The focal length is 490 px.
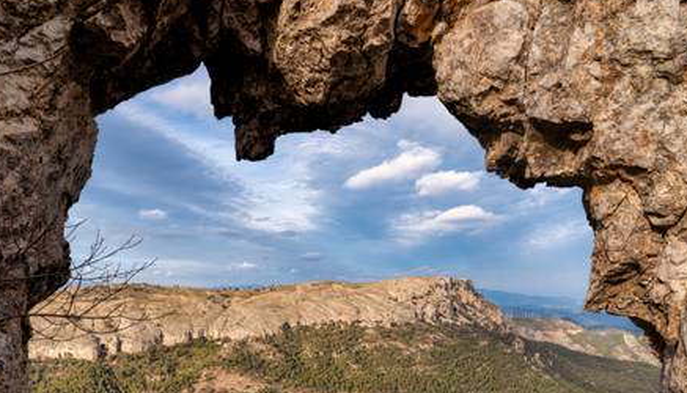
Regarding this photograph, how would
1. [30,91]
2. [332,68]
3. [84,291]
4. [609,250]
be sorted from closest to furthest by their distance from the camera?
[84,291]
[30,91]
[609,250]
[332,68]

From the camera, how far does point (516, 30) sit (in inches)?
662

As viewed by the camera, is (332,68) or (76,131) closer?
(76,131)

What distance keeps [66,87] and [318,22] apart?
811cm

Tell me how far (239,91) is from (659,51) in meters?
14.9

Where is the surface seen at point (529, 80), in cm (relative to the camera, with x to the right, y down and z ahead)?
(597, -366, 1660)

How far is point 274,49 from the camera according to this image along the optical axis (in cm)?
1800

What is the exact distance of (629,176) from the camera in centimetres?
1505

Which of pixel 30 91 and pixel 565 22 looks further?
pixel 565 22

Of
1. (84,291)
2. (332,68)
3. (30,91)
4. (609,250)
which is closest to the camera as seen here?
(84,291)

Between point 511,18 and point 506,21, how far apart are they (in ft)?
0.55

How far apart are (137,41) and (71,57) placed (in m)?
1.88

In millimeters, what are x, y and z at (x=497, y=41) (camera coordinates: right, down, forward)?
(5051, -5034, 17042)

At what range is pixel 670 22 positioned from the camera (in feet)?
47.0

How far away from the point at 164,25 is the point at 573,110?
13.1 meters

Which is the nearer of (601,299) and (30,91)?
(30,91)

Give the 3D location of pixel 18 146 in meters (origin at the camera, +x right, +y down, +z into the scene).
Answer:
(-7.95, -1.17, 11.92)

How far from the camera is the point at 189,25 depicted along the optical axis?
17.9m

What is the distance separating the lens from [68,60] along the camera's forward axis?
13858 mm

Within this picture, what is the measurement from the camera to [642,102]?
576 inches

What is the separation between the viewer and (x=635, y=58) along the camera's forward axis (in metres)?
14.7

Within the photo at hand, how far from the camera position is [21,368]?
1241 centimetres

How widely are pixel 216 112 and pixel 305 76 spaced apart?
6322 mm
